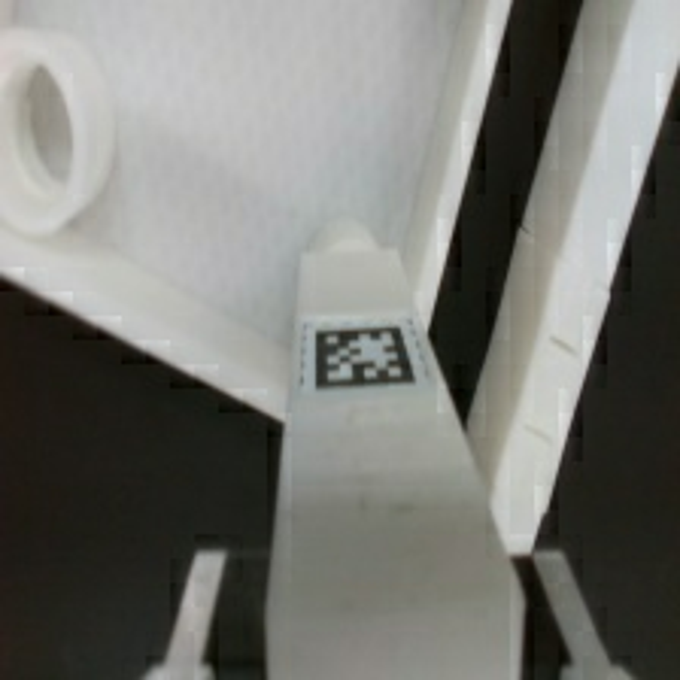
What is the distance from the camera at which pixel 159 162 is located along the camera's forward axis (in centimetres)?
16.9

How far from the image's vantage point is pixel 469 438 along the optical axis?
0.651 ft

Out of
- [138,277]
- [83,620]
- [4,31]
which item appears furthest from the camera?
[83,620]

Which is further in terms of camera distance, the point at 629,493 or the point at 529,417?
the point at 629,493

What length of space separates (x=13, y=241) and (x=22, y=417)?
0.054 metres

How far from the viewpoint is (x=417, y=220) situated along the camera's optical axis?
0.175 meters

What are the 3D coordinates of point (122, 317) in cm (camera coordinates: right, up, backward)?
(-6.8, 0.3, -14.8)

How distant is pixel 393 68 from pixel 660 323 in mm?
129

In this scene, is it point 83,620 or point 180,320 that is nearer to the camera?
point 180,320

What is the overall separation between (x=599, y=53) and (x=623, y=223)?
0.033m

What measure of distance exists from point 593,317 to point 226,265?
0.131m

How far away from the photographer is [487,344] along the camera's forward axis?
0.195 meters

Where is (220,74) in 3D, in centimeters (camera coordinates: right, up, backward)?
(-4.3, 5.0, -16.6)

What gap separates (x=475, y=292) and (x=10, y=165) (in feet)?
0.533

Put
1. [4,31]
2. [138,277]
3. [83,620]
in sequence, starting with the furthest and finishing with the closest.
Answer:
1. [83,620]
2. [138,277]
3. [4,31]

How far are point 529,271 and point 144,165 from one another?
0.140 meters

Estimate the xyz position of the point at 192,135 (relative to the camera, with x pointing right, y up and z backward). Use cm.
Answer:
(-5.3, 3.9, -16.8)

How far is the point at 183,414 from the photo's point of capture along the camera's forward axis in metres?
0.188

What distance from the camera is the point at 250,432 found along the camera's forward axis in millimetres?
192

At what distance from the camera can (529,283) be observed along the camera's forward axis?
0.176 m

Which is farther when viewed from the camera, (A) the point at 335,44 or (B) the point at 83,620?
(B) the point at 83,620

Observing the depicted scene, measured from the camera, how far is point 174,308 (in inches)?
6.51

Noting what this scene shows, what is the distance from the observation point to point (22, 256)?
0.145 metres
